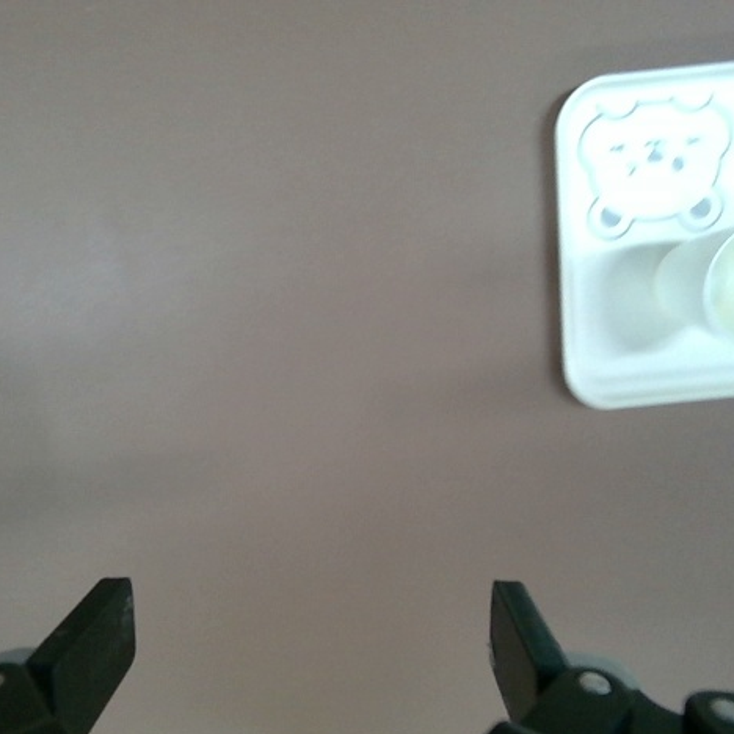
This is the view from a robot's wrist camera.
1. From the jaws, how far left or right is the tray at (675, 156)? (in cm) No need to be exact.
right: 23
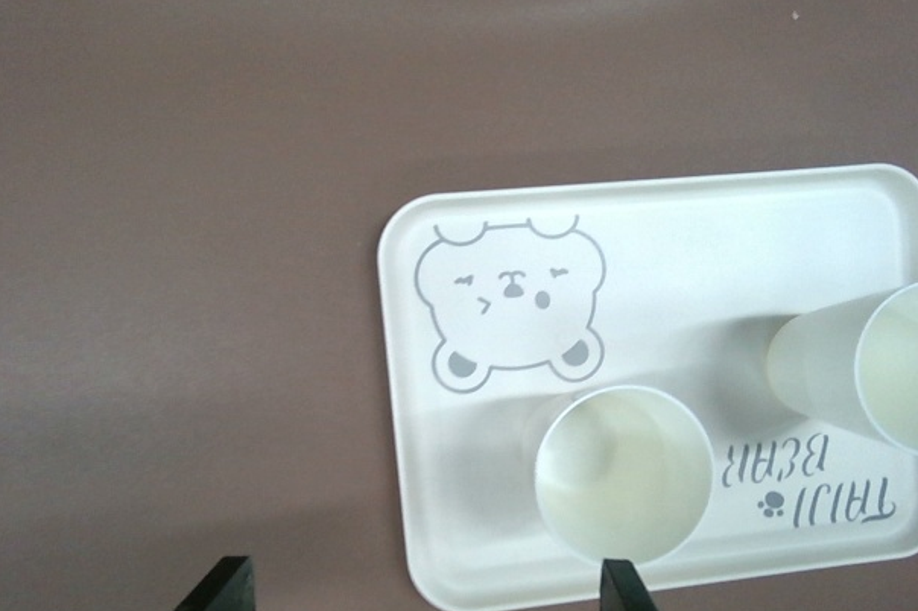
2. From the jaws, how far left or right is the cup at (622, 453)? (in cm) No need to be exact.
right: 10
